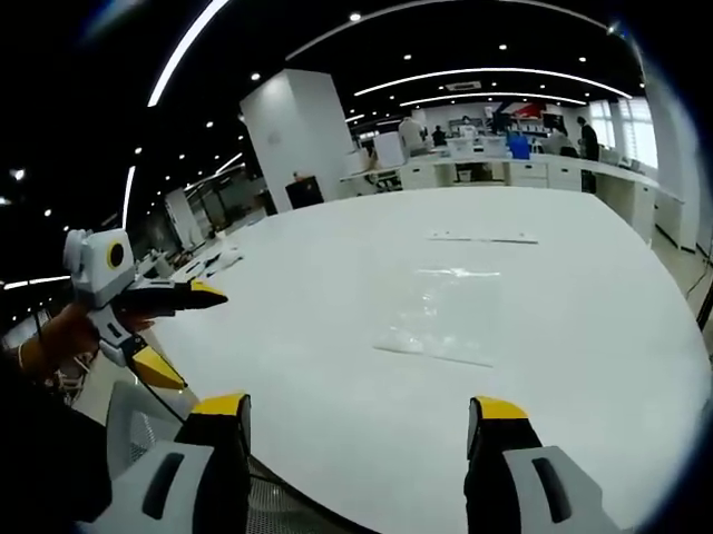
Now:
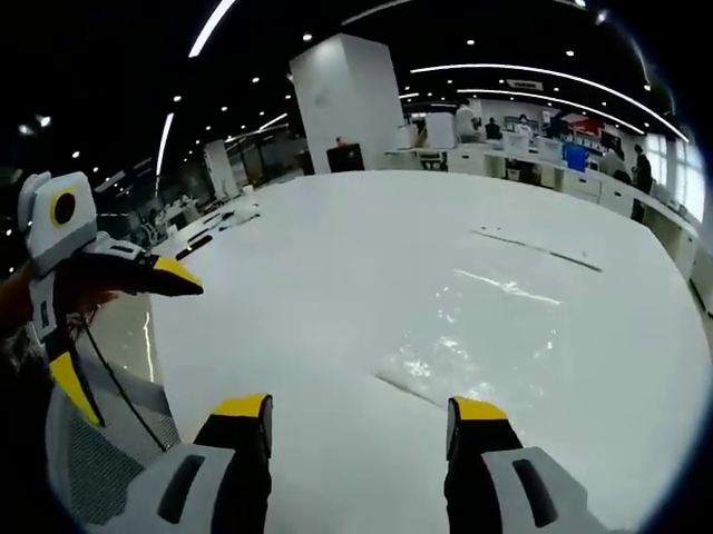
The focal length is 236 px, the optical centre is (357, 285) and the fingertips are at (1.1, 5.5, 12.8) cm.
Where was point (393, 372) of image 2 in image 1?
[391, 344]
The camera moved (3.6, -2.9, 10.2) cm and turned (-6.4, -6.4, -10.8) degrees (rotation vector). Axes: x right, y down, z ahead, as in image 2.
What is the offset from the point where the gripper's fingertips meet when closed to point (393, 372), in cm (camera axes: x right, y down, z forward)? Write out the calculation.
Match in image 1: (391, 344)
Lens distortion: small
Corrected for the turn = (391, 344) rotated by (6.4, 6.4, 10.8) degrees = (408, 325)
Shift in y = 325 - 372 = -47 px
Pixels from centre = 325 - 285 = 40 px
Depth = (focal length * move down - pixels from centre * move ahead) / shift = (236 * (-2.9) - 40 * 10.2) / (-47) = (-684.4 - 408) / (-47) = -1092.4 / (-47) = 23.2 cm
Right of the camera ~ 3.7 cm
Down from the camera ~ 9.1 cm
From the fingertips = (right, down, depth) - fingertips = (3.7, 9.1, 23.2) - (1.1, 5.5, 12.8) = (2.6, 3.6, 10.4) cm
Would the fingertips close on that exact spot? no
